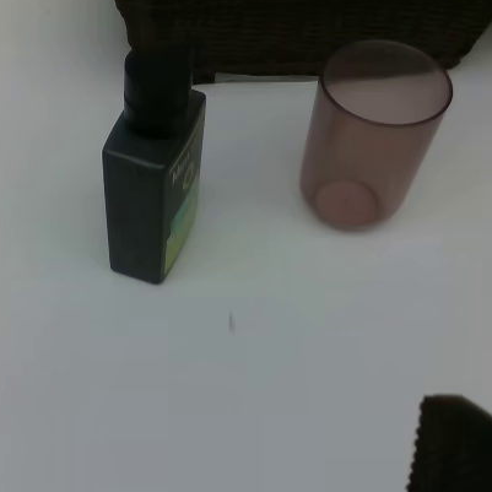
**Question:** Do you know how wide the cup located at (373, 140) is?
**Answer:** 6.5 centimetres

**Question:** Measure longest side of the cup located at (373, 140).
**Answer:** 10.9 centimetres

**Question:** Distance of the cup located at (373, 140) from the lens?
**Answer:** 38.0 centimetres

